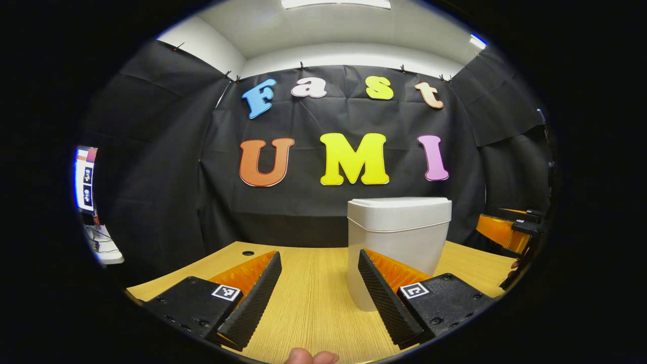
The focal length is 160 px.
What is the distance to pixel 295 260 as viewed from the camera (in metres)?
0.552

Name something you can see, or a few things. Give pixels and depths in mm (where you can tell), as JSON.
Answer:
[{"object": "small white table", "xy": [103, 247]}, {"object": "white garbage bin", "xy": [399, 237], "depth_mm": 224}, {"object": "wooden desk", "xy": [314, 298], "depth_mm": 319}, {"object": "screen", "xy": [85, 177]}]

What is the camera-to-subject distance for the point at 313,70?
838 mm

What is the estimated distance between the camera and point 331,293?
0.340 metres

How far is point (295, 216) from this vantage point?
2.367 feet

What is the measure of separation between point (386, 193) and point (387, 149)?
0.251 meters

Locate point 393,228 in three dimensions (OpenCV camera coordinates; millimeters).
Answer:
(110, 74, 224)

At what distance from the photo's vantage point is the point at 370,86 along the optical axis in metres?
0.813

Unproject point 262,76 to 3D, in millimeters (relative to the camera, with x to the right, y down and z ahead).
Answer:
(-423, -875, 831)

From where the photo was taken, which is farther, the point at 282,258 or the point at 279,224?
the point at 279,224

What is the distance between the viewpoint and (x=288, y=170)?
0.769 metres

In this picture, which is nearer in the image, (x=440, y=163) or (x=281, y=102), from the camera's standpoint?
(x=440, y=163)

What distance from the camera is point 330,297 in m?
0.323

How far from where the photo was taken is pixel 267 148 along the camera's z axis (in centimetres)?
78.5

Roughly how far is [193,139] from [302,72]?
837 millimetres

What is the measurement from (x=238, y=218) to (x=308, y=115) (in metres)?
0.726

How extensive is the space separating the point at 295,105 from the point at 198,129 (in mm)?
587

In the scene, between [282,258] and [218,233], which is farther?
[218,233]
